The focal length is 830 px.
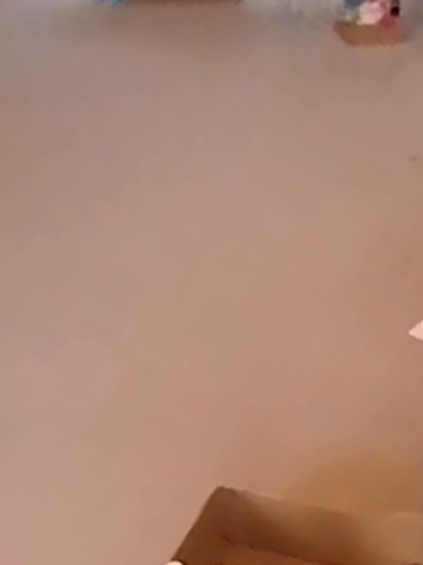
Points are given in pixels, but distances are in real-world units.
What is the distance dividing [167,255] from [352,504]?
2.160 feet

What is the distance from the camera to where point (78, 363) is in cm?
175.3

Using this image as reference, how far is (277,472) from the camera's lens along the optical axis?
5.695 feet

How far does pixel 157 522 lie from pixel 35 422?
1.078ft

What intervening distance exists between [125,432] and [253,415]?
0.909 ft

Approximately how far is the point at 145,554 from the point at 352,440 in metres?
0.50

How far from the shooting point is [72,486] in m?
1.68

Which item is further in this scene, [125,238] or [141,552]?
[125,238]

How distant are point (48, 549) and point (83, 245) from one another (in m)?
0.65

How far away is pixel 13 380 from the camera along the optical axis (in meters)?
1.70

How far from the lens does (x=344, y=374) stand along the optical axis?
1778 millimetres

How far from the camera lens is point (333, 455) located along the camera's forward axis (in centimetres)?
173.8

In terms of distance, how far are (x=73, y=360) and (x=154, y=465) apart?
0.918 ft

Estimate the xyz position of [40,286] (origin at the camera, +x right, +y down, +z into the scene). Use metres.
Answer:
(-0.369, 0.011, 1.815)

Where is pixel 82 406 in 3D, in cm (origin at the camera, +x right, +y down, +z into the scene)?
(-27.1, 26.1, 172.9)

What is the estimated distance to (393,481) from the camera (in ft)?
5.50

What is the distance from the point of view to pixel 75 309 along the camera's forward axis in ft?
5.91

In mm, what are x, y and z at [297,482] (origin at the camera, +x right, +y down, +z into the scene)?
(182, 423, 1716)

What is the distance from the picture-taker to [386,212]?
2.00 m
